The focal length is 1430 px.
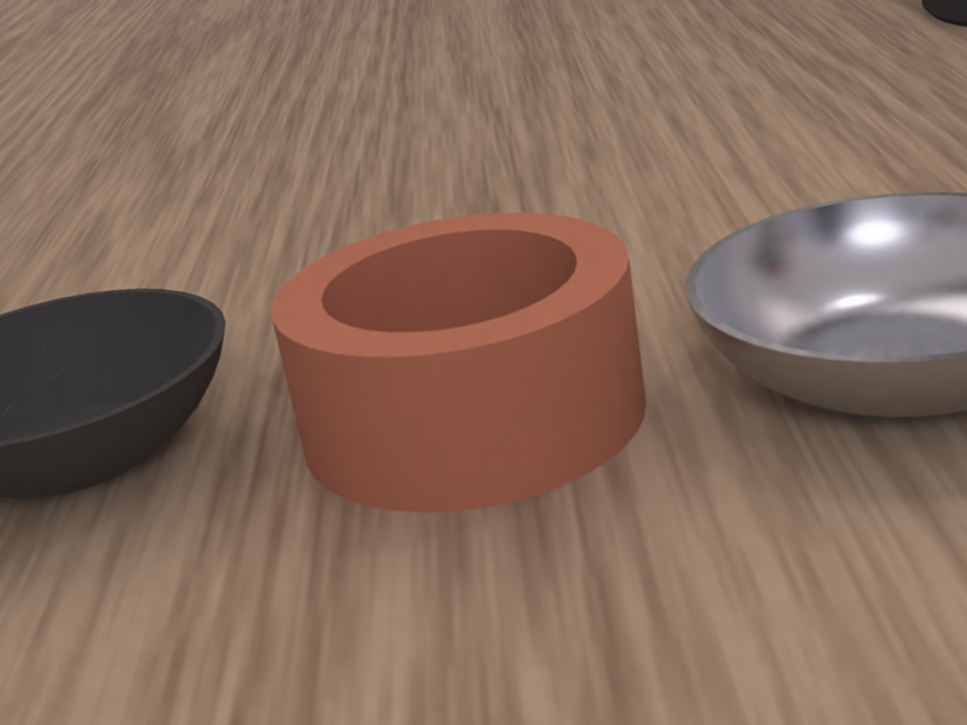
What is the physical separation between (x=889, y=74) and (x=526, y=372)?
0.41 metres

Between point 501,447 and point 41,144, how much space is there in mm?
554

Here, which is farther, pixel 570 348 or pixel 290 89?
pixel 290 89

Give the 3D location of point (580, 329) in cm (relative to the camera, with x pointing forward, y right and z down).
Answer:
(38.7, 2.6, -0.9)

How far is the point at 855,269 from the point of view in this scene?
0.47 meters

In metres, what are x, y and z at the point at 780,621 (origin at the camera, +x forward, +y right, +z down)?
(0.328, 0.068, 0.059)

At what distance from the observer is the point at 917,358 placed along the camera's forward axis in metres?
0.36

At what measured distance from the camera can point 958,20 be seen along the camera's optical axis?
76.8 cm

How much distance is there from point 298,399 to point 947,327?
0.20 meters

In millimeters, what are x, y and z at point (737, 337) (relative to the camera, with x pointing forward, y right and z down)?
(389, 69, -7)

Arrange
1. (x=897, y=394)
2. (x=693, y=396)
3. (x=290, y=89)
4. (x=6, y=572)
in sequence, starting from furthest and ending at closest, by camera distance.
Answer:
(x=290, y=89) > (x=693, y=396) > (x=6, y=572) > (x=897, y=394)

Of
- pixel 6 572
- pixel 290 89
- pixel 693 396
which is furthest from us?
pixel 290 89

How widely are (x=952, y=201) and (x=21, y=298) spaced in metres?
0.38

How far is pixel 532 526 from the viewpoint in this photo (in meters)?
0.38

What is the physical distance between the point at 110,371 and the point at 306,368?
12.4 cm

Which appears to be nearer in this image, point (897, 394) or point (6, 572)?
point (897, 394)

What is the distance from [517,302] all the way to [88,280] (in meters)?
0.24

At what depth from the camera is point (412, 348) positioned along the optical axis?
1.245ft

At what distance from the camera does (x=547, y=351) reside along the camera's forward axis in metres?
0.38

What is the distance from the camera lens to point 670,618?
1.101ft

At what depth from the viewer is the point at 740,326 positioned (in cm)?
44.2

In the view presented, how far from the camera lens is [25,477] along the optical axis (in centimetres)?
41.0

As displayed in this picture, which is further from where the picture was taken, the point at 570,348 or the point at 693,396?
the point at 693,396
